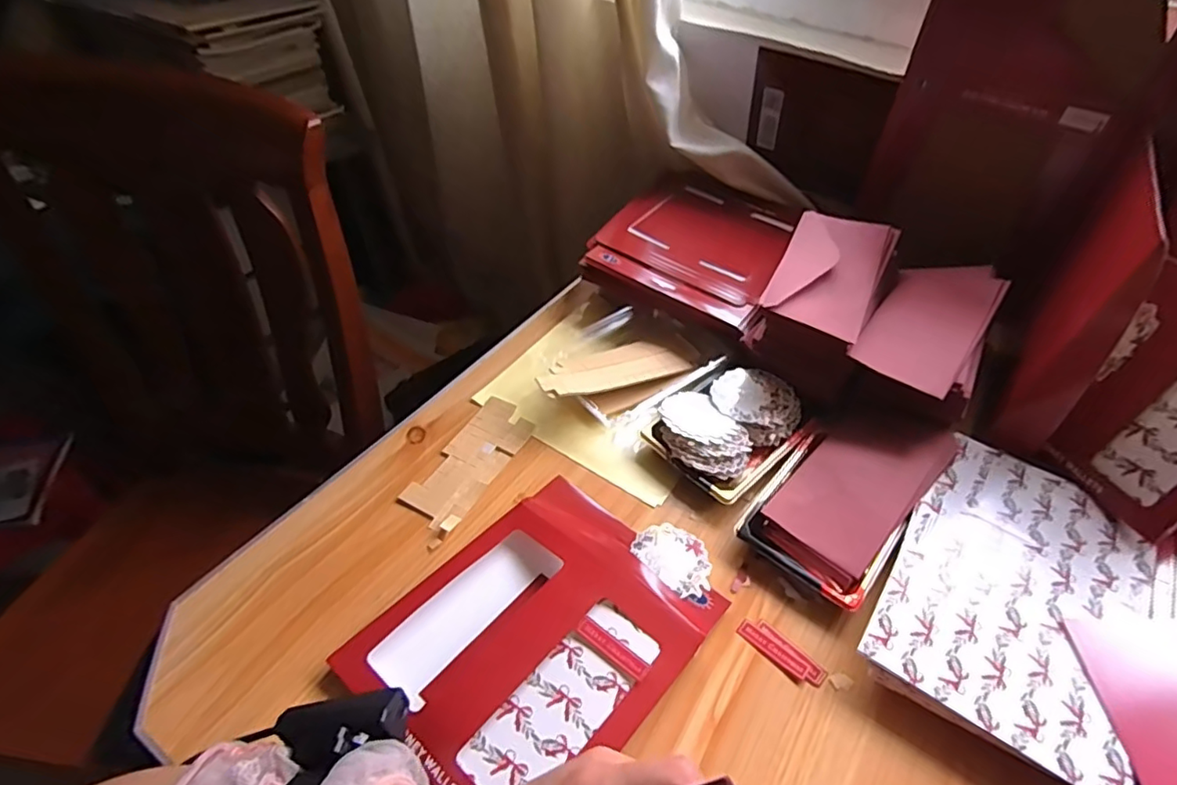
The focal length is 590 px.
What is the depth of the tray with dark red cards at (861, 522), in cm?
53.1
